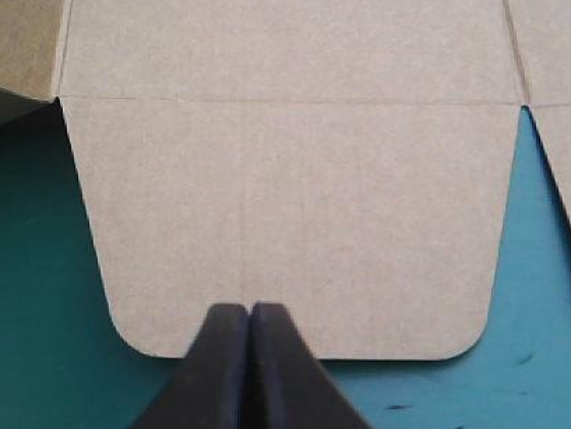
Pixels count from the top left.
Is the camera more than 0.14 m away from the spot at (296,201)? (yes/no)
yes

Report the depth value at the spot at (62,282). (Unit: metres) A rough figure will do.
about 0.27 m

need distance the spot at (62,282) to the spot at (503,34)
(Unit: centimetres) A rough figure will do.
about 21 cm

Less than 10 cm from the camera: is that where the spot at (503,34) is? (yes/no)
no

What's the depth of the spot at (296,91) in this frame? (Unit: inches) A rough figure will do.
about 11 in

